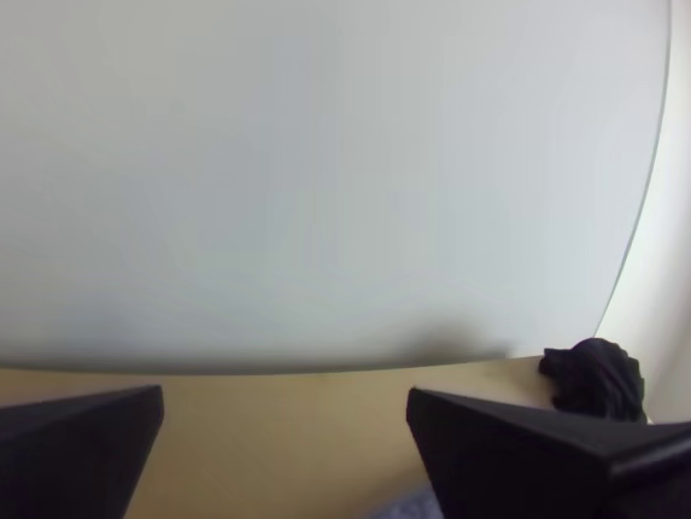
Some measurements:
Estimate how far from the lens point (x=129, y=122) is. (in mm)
462mm
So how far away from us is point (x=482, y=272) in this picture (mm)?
783mm
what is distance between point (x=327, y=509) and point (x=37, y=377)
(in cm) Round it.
39cm
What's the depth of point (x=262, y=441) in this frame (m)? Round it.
0.43m
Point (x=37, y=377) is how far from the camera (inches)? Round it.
16in
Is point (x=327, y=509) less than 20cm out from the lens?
no
